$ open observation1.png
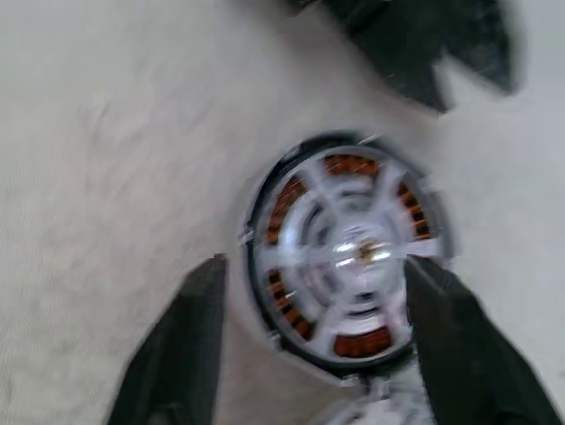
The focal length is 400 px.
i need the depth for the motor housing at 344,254 14.0 centimeters
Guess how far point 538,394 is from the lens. 6.6 centimeters
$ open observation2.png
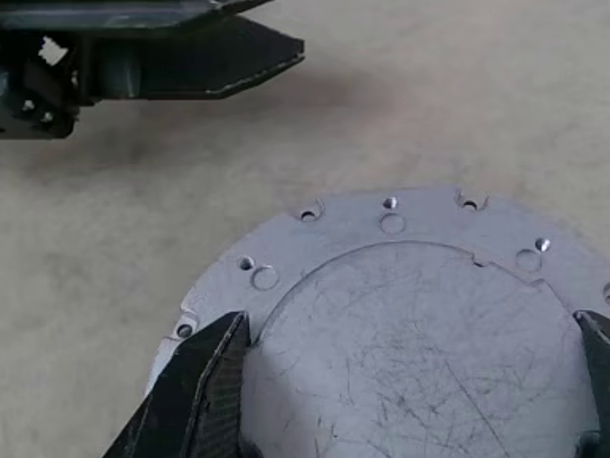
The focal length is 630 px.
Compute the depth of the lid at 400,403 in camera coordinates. 9.7 centimeters
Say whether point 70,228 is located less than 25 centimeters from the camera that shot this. yes
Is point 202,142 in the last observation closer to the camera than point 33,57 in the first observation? no
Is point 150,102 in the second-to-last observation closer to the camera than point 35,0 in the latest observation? no
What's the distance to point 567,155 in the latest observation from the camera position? 15.8 centimeters
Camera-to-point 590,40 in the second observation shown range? 18.4 centimeters
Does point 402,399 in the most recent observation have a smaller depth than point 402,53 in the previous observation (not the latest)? yes
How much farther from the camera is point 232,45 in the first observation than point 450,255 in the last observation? 6.2 centimeters
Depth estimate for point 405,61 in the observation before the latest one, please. 16.6 centimeters
